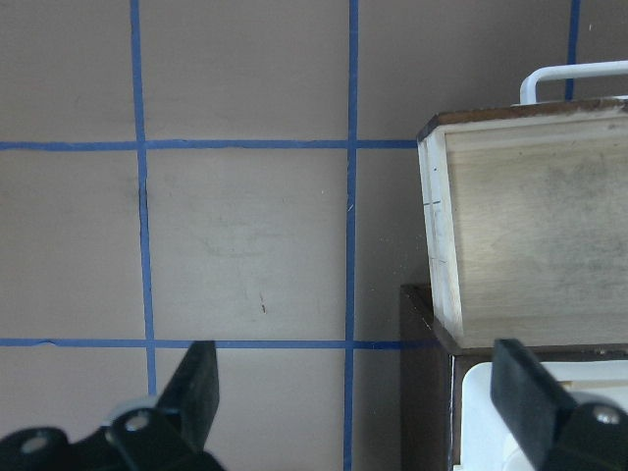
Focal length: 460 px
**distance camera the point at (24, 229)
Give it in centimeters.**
53.5

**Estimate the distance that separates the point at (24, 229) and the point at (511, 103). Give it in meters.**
0.578

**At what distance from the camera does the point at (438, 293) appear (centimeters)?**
40.0

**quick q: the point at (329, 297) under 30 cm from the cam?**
nope

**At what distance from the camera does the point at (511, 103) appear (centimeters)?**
51.1

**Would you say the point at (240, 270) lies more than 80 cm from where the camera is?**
nope

